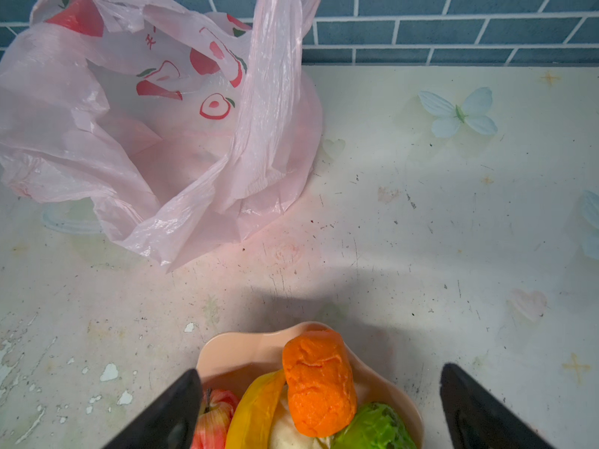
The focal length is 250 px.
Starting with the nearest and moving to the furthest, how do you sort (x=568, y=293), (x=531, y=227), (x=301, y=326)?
(x=301, y=326)
(x=568, y=293)
(x=531, y=227)

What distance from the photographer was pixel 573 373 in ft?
0.773

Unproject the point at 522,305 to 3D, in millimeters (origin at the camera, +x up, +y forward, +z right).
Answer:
(-86, 264, 252)

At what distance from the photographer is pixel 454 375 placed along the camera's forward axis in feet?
0.257

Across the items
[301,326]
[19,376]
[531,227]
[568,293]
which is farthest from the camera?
[19,376]

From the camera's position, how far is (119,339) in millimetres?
321

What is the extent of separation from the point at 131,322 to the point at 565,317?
50.8cm

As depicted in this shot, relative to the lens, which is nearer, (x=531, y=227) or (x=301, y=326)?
(x=301, y=326)

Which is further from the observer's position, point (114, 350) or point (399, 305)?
point (114, 350)

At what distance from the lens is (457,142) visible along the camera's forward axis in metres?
0.347

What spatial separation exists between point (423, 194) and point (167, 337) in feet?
1.197

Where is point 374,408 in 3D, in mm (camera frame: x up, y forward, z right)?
(-131, 183, 57)

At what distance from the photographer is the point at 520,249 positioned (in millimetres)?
285

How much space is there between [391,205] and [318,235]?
104 mm

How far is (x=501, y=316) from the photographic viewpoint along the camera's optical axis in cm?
26.4

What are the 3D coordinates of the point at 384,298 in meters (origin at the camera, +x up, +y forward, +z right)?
(-0.082, 0.289, 0.102)

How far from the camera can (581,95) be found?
0.343 metres

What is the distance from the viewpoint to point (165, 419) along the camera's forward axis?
2.63 inches

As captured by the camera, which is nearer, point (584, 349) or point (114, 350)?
point (584, 349)

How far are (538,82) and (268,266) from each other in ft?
1.546

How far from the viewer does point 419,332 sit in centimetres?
27.1

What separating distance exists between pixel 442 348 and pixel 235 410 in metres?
0.217

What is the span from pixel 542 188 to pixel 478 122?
0.119 m
